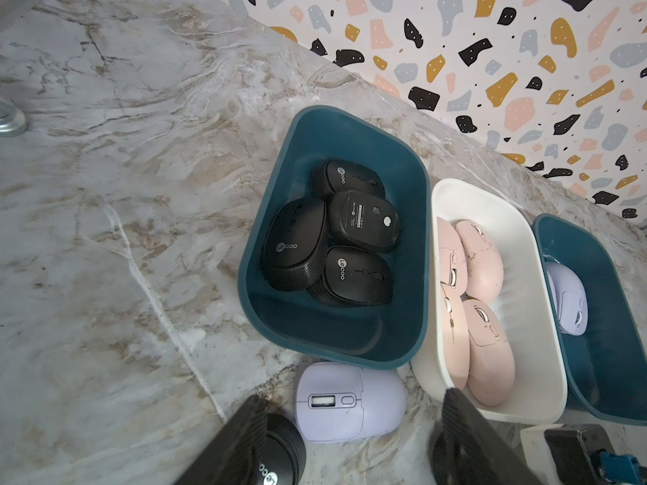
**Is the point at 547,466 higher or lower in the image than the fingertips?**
Lower

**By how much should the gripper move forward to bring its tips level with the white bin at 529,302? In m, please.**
About 0.209 m

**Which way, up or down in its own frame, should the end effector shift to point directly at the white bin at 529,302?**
Down

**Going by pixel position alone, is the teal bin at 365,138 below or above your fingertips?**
Above

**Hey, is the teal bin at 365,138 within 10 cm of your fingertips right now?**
No

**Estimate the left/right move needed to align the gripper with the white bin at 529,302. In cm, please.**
Right: 22.1 cm

